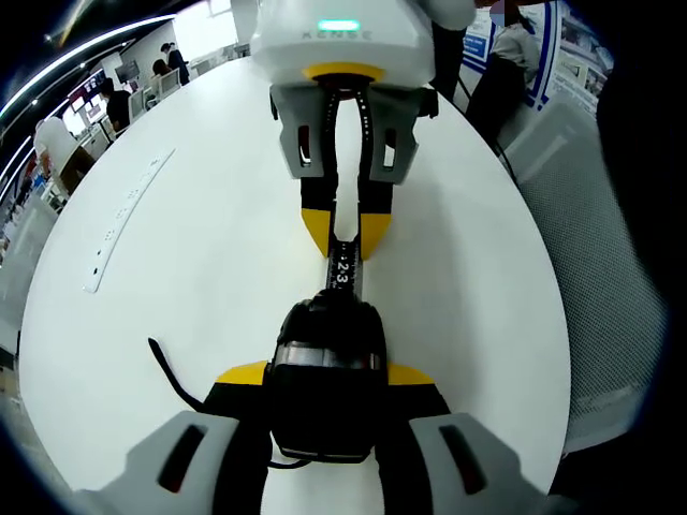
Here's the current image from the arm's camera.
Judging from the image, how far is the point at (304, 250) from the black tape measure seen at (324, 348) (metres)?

0.124 m.

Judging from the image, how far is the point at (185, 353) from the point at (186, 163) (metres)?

0.290 m.

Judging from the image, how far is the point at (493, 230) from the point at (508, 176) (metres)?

0.141 m.

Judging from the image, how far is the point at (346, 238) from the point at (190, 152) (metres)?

0.320 m.

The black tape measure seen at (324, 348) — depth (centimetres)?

7.6 cm.

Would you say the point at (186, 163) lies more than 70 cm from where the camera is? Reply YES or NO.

NO.

